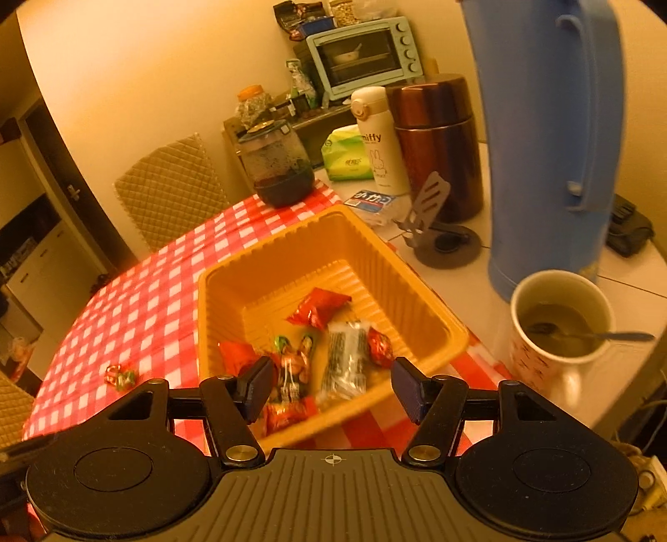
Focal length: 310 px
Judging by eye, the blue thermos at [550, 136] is 6.1 inches from the camera.
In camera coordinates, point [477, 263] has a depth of 13.5 inches.
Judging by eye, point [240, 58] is 42.8 inches from the camera.
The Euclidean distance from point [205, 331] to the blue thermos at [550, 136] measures 13.8 inches.
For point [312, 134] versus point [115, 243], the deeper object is point [115, 243].
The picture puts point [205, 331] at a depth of 12.0 inches.
